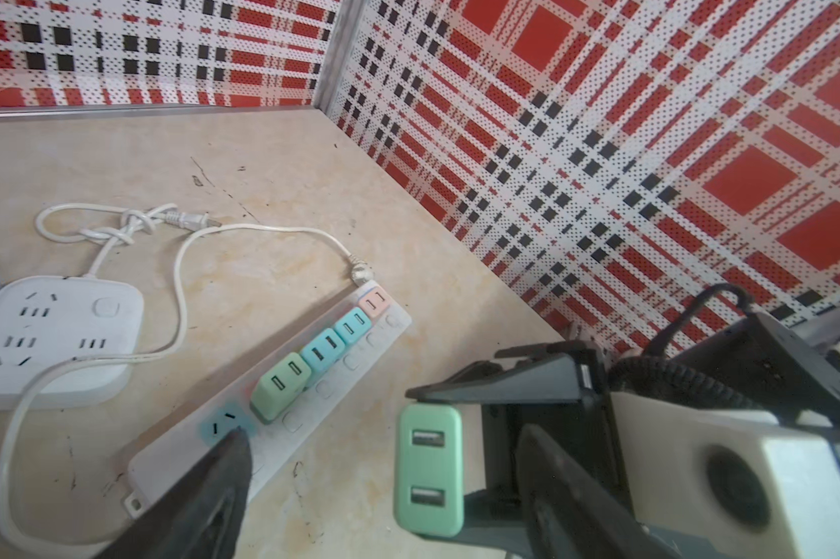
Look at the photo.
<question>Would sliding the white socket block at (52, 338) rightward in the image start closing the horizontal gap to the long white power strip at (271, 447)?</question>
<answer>yes</answer>
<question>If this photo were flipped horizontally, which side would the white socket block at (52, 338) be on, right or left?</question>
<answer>right</answer>
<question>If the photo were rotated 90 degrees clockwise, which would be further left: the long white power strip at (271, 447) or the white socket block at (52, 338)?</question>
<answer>the long white power strip</answer>
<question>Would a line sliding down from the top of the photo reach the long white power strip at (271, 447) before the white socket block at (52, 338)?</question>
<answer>no</answer>
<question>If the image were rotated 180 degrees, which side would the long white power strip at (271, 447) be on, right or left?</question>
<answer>right</answer>
